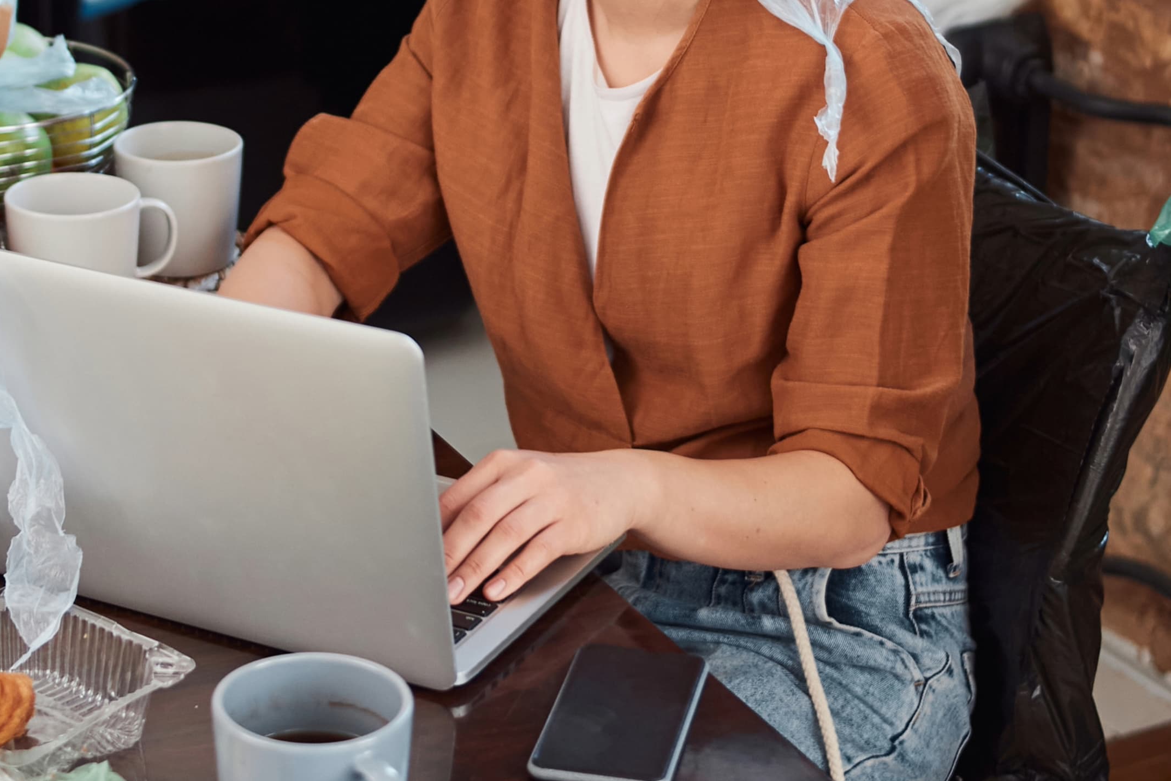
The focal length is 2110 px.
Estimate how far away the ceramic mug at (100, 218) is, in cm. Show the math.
Opposite edges: (4, 203), (176, 238)
True size ~ 11.4 cm
Apparent size = sqrt((176 - 4)**2 + (238 - 203)**2) = 176 px
Distance from the camera = focal length * true size / apparent size = 2110 * 11.4 / 176 = 136.7 cm
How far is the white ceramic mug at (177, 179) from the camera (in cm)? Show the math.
Opposite edges: (174, 121), (174, 280)
True size ~ 11.1 cm
Apparent size = 280 - 121 = 159 px
Distance from the camera = focal length * true size / apparent size = 2110 * 11.1 / 159 = 147.3 cm
